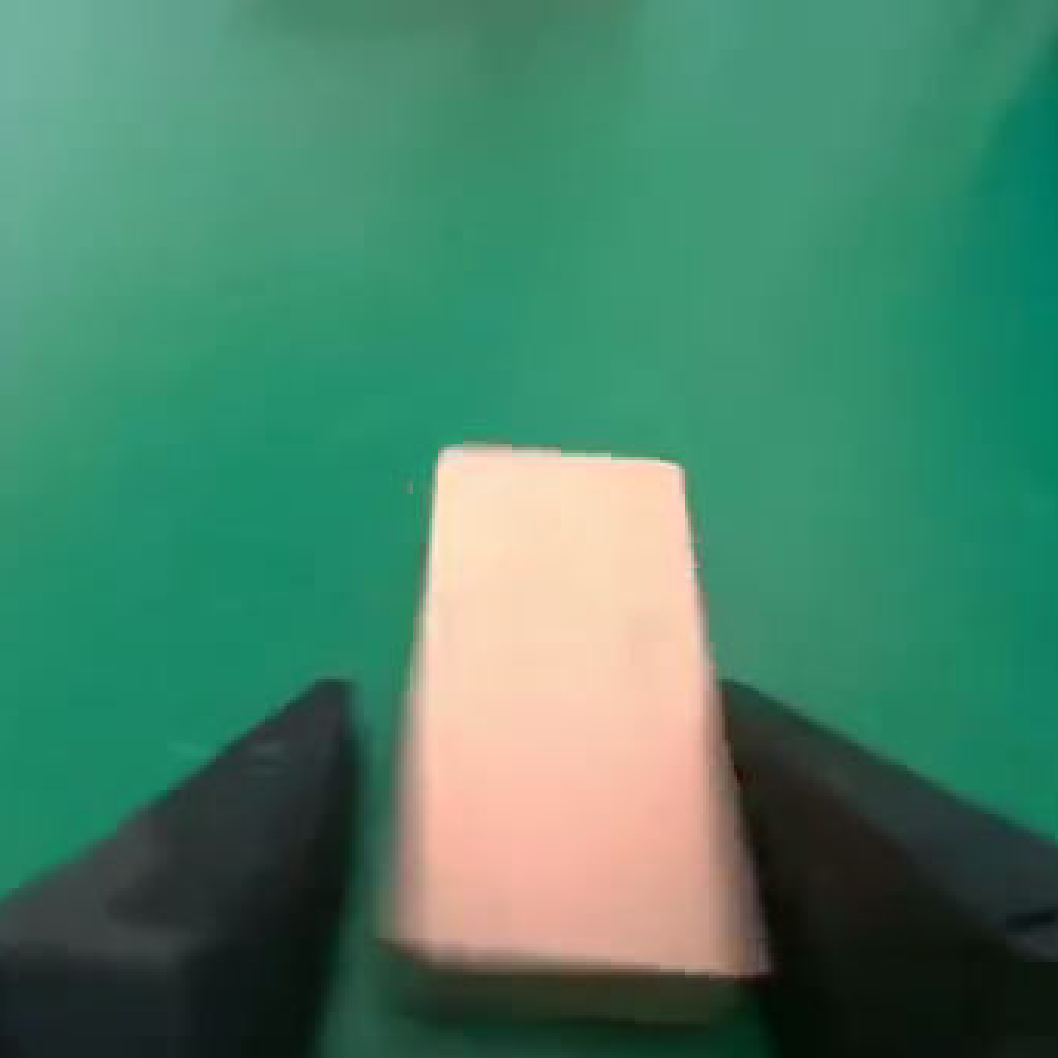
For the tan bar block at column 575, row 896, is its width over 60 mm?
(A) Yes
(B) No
B
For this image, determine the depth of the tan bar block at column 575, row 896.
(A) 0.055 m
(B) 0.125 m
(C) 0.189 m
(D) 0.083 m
D
